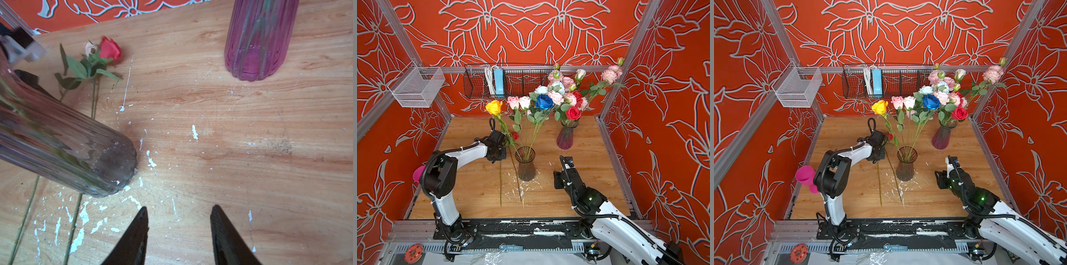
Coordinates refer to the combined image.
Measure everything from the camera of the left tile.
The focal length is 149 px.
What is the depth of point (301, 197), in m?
0.191
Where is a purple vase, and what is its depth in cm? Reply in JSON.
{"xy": [256, 45], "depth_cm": 23.3}
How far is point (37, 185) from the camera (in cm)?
29.0
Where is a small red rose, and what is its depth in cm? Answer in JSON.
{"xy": [110, 49], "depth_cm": 37.5}
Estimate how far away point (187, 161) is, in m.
0.245
